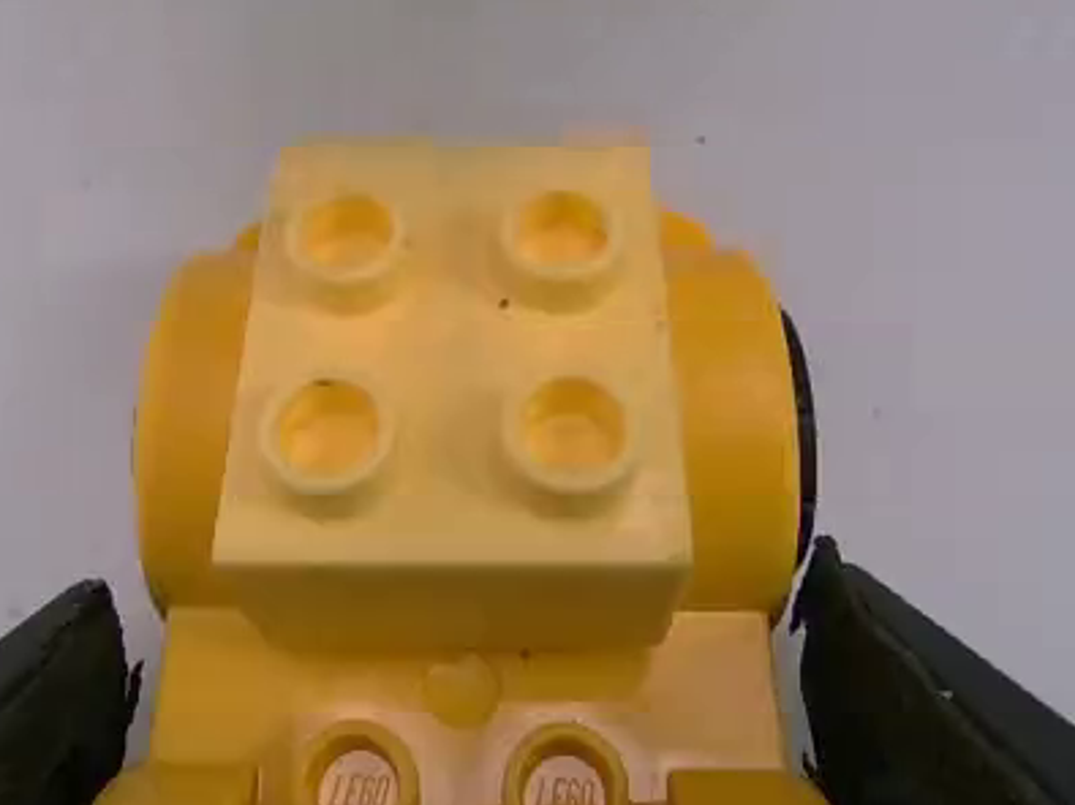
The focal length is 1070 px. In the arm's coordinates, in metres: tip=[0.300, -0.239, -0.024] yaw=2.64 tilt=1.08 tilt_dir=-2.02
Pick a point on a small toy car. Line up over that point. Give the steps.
Small toy car: pixel (202, 683)
Where the gripper would land: (461, 629)
Offset right in the picture ≈ -0.020 m
Offset up in the picture ≈ -0.007 m
Picture right, in the arm's axes = (cos(yaw), sin(yaw)) = (cos(2.64), sin(2.64)) = (-0.877, 0.481)
Picture up, in the arm's axes = (-sin(yaw), cos(yaw)) = (-0.481, -0.877)
Move = offset right × picture right + offset up × picture up = -0.020 × (-0.877, 0.481) + (-0.007) × (-0.481, -0.877) = (0.021, -0.003) m
New position = tip + move = (0.300, -0.239) + (0.021, -0.003) = (0.321, -0.242) m
Length of the move = √(0.021² + (-0.003)²) = 0.021 m
Lined up to begin with (within 0.02 m)? 0.021 ≥ 0.02, so no
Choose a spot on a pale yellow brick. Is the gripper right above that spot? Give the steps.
Pale yellow brick: pixel (455, 316)
Where the gripper would land: (461, 629)
Offset right in the picture ≈ 0.002 m
Offset up in the picture ≈ 0.015 m
Picture right, in the arm's axes = (cos(yaw), sin(yaw)) = (cos(2.64), sin(2.64)) = (-0.877, 0.481)
Picture up, in the arm's axes = (-sin(yaw), cos(yaw)) = (-0.481, -0.877)
Move = offset right × picture right + offset up × picture up = 0.002 × (-0.877, 0.481) + 0.015 × (-0.481, -0.877) = (-0.009, -0.012) m
New position = tip + move = (0.300, -0.239) + (-0.009, -0.012) = (0.291, -0.251) m
Length of the move = √((-0.009)² + (-0.012)²) = 0.015 m
Lined up (within 0.02 m)? 0.015 < 0.02, so yes
